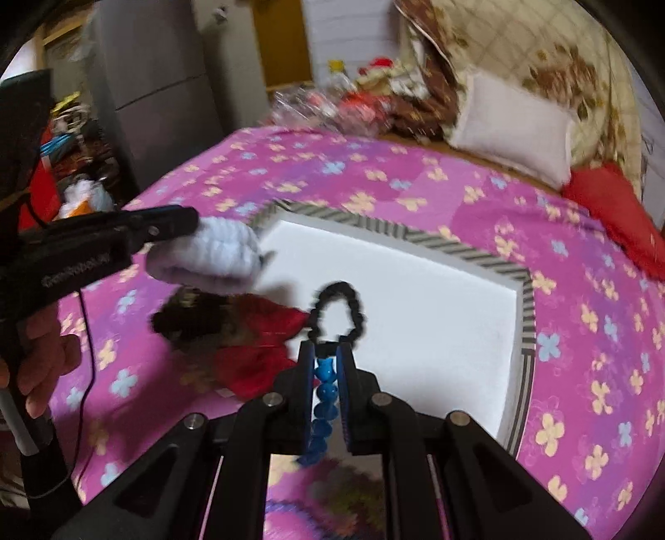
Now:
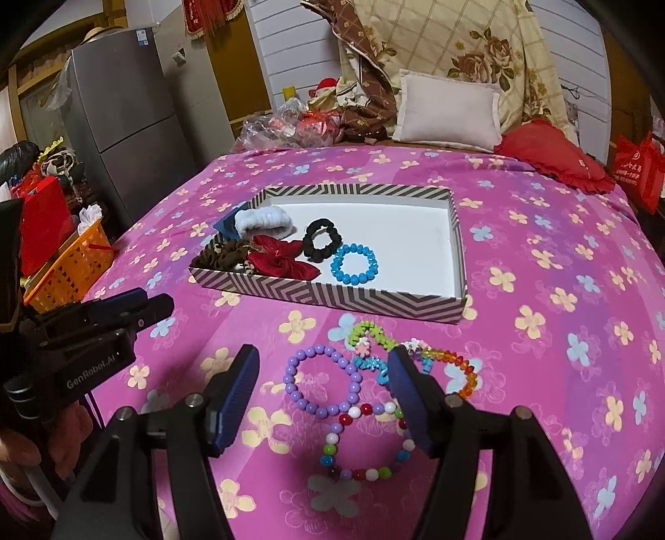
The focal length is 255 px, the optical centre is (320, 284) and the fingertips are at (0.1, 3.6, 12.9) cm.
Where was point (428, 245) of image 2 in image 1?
[481, 363]
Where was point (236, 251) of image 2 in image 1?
[209, 308]
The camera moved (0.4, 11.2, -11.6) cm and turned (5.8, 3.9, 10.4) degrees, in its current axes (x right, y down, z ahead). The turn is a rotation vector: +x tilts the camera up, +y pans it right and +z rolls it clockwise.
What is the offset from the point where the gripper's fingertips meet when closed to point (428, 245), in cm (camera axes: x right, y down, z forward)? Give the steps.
Same point in image 1: (481, 363)
Lens distortion: too large to triangulate
Depth by eye: about 30.3 cm
Right of the camera: about 13.8 cm
Down from the camera: about -5.0 cm
Offset = (right, down, depth) - fingertips = (13.8, -5.0, 30.3) - (0.1, 3.6, 12.9) = (13.7, -8.6, 17.4) cm
Would closing now pinch that exact spot? no
